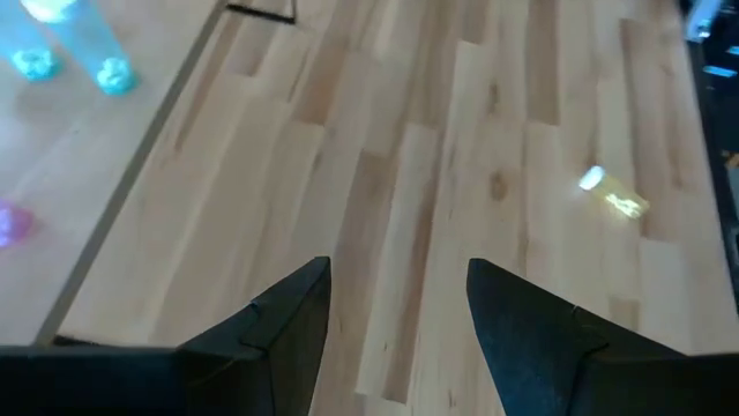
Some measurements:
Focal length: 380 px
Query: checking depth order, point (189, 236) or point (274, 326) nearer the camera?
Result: point (274, 326)
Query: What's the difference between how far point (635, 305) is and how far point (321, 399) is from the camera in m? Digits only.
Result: 0.055
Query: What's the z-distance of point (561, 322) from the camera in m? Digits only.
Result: 0.068
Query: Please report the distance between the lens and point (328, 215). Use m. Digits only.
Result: 0.365
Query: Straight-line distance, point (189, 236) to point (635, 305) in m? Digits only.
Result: 0.430
